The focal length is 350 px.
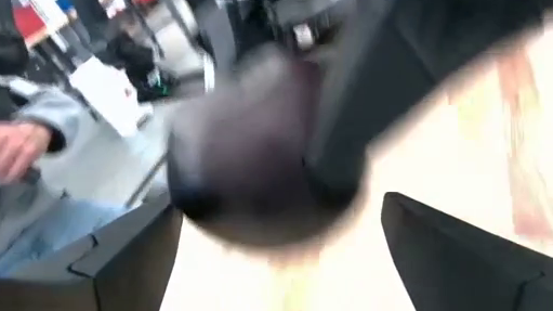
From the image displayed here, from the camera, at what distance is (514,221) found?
10.07 inches

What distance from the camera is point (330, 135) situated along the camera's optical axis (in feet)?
0.268

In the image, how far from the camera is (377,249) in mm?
281

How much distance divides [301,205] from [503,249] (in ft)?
0.135

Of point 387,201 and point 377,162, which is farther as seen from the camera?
point 377,162

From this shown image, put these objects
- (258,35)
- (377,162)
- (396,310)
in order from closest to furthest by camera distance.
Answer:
1. (258,35)
2. (396,310)
3. (377,162)

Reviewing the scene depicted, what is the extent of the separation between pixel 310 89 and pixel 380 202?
253 mm

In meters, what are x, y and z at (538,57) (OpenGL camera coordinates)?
(0.264, 0.099, -0.370)

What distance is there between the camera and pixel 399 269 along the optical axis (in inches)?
3.92

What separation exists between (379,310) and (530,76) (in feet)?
0.906

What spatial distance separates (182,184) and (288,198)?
2.8 cm

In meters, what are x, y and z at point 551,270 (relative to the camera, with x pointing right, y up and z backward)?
(0.048, -0.020, -0.065)

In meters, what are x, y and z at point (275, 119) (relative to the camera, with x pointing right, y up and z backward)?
(0.000, 0.008, -0.081)

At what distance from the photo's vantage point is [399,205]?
98 mm

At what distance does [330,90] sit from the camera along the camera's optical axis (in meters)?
0.081

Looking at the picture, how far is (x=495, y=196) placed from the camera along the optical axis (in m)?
0.275

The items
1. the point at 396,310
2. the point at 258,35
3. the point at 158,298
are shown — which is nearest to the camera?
the point at 158,298

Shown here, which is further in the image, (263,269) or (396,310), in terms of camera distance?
(263,269)

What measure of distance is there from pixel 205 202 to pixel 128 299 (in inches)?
1.08

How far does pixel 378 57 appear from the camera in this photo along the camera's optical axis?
0.077 m

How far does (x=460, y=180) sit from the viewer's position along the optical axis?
298 mm

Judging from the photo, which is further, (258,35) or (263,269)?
(263,269)
